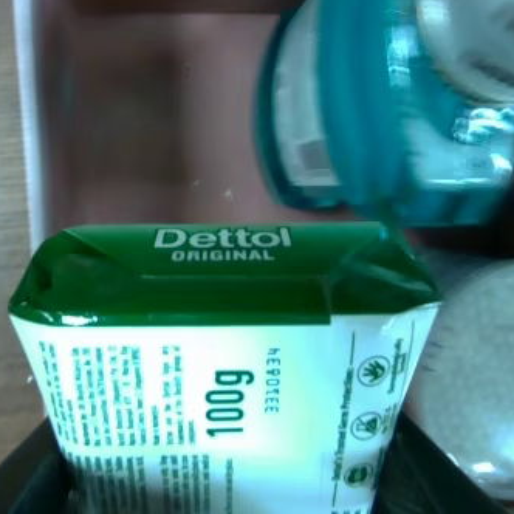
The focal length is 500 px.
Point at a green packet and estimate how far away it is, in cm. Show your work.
Position in the image: (225, 338)
Endpoints: (33, 368), (414, 368)
Apparent size = 414 − 33 = 381 px
Physical size ≈ 4.9 cm
Depth = focal length × physical size / apparent size = 500 × 4.9 / 381 = 6.4 cm
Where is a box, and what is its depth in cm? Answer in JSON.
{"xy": [146, 28], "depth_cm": 21.4}
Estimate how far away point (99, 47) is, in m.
0.21
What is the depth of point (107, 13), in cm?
21.1
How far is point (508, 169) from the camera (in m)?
0.10
